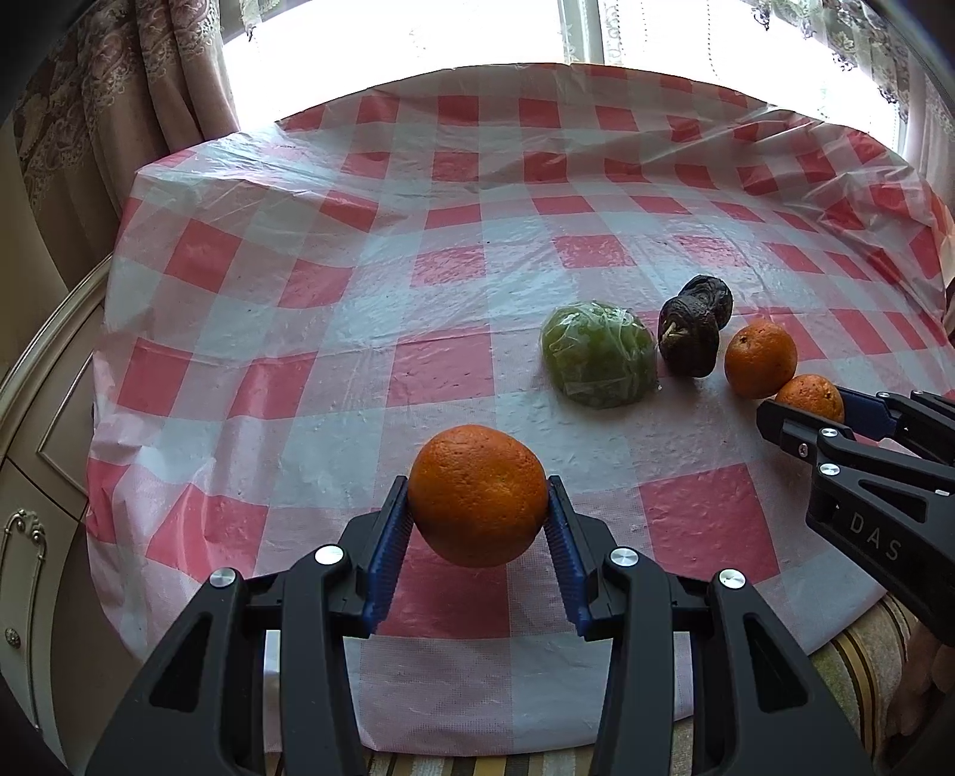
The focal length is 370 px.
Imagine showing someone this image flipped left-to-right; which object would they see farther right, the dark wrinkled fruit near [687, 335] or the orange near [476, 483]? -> the orange
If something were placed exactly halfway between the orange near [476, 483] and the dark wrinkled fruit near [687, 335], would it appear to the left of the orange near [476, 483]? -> no
